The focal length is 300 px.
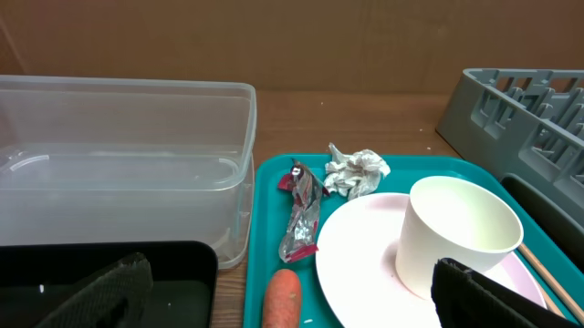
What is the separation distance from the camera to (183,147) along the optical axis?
0.395m

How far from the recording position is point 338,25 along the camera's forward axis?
1.782ft

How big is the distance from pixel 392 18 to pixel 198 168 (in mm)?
439

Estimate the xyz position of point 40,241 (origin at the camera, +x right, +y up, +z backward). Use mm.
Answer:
(-213, -65, -247)

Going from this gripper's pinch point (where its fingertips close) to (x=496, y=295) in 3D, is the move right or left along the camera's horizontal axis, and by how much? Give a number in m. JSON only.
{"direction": "right", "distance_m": 0.048}

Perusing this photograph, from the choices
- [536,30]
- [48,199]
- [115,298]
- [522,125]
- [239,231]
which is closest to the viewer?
[115,298]

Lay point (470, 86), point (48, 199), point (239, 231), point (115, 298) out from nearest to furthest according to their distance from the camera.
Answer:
point (115, 298) → point (48, 199) → point (239, 231) → point (470, 86)

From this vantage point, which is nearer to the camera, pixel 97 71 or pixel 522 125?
pixel 522 125

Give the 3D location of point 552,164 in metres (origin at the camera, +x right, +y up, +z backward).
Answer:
(0.284, 0.001, -0.321)

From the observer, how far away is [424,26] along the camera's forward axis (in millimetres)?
552

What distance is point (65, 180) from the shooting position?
1.157ft

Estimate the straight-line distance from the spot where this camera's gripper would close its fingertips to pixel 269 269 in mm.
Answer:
186

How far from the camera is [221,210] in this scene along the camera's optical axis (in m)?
0.226

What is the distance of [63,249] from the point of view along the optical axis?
0.227m

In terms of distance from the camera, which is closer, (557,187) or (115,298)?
(115,298)

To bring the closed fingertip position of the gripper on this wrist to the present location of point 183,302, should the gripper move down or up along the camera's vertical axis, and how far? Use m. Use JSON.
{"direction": "down", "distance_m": 0.077}

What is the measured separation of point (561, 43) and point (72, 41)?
94.0 centimetres

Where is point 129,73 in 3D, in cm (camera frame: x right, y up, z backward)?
(-32.1, 18.0, -57.5)

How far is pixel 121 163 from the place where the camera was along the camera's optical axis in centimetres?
38.1

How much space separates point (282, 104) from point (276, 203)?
269mm

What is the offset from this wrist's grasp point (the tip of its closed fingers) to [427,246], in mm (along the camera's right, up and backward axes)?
(98, -25, -118)

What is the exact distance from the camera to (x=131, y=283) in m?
0.085

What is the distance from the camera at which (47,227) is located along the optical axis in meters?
0.237

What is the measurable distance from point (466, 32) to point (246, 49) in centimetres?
42.2

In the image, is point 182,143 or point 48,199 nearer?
point 48,199

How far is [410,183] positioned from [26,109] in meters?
0.477

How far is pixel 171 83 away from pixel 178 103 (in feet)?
0.080
